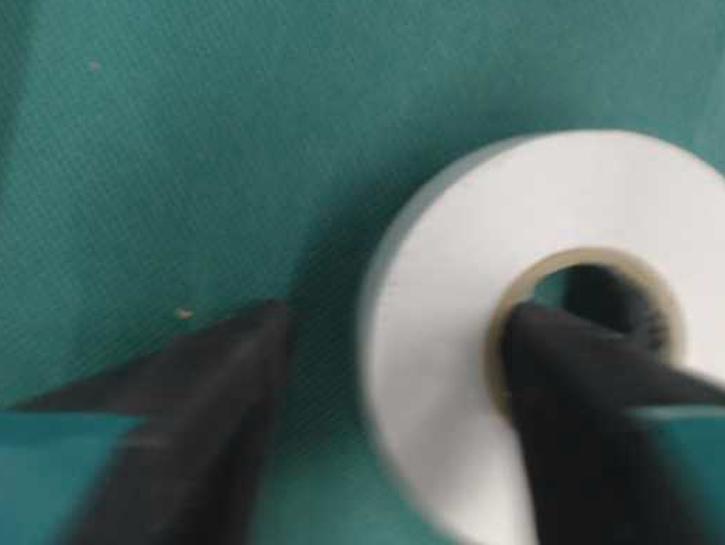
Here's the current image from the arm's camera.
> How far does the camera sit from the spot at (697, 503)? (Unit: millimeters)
86 mm
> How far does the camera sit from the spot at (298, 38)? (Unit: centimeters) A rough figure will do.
16 cm
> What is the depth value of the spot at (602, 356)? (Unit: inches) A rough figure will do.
5 in
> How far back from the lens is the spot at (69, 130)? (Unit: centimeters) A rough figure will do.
16 cm
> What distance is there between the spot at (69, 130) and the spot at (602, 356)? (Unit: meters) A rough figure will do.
0.10 m
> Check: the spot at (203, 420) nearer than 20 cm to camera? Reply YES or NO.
YES
